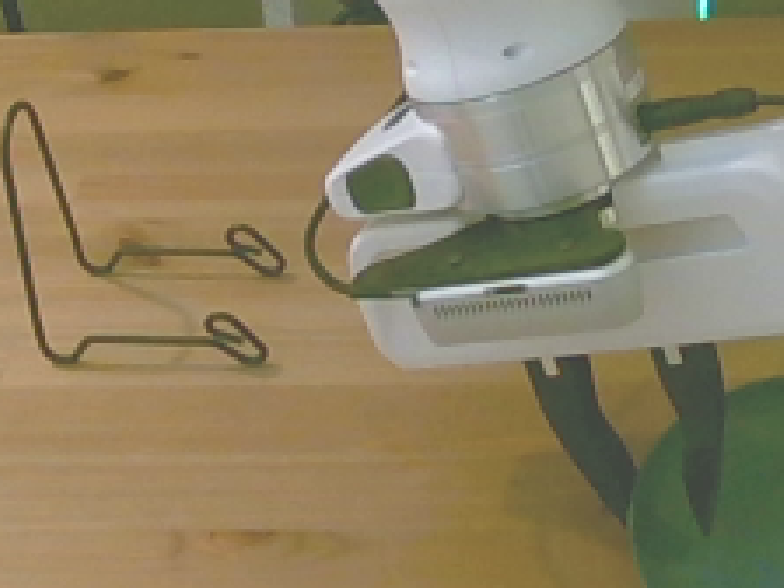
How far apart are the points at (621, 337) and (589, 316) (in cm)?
1.5
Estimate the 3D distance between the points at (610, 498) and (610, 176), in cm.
16.6
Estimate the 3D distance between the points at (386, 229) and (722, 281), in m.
0.133
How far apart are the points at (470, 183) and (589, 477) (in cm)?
16.0
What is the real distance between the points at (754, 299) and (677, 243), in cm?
3.4
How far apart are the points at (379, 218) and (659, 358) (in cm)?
12.4
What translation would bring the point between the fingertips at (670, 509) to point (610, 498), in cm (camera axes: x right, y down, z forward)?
-2.6, -0.6, -0.4
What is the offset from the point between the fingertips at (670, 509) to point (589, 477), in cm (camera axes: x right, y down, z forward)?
-3.5, -1.5, -0.5
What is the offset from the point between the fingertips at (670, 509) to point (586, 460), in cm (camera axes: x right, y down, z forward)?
-3.7, -2.3, -0.8
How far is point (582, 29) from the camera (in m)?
0.484
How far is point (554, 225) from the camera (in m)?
0.511
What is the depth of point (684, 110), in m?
0.499
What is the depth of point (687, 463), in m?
0.560
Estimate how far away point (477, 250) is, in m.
0.549
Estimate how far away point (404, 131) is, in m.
0.528
